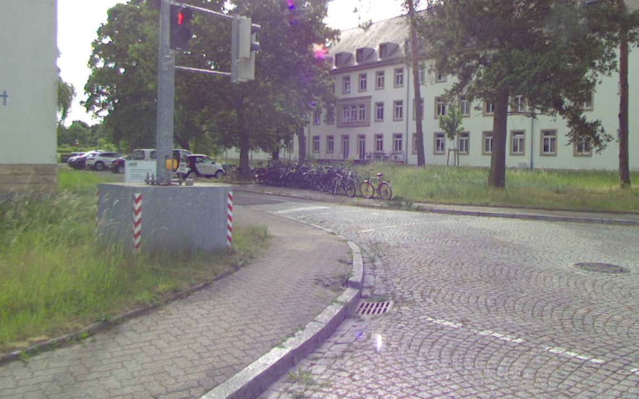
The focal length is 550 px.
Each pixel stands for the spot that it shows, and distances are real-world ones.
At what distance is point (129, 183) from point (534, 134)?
148ft

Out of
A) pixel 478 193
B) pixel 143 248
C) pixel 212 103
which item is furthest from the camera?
pixel 212 103

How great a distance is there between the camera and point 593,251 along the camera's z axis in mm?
9186

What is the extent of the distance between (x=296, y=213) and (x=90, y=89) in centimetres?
4434

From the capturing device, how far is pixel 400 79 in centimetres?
5966

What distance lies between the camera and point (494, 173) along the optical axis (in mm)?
22833

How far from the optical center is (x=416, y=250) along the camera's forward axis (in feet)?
31.3

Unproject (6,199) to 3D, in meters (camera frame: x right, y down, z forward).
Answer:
(-8.16, 0.00, 14.60)

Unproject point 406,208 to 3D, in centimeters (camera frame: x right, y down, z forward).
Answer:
(266, 27, 1695)

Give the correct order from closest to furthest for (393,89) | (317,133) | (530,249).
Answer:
1. (530,249)
2. (393,89)
3. (317,133)

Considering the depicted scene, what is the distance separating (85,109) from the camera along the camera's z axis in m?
52.0

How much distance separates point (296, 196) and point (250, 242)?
38.9ft

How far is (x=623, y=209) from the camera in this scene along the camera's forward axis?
16.3 m

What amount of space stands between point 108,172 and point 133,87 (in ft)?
94.3

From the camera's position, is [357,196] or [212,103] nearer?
[357,196]

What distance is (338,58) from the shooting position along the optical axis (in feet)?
228

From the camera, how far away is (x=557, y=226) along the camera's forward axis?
12.6 meters

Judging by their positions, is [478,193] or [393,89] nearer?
[478,193]

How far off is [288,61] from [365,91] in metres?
37.8

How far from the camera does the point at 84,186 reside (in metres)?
18.6

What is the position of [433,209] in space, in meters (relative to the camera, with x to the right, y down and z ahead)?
(3.47, 0.28, 16.84)

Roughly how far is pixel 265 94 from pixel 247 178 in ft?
15.9

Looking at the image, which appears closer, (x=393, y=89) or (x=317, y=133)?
(x=393, y=89)
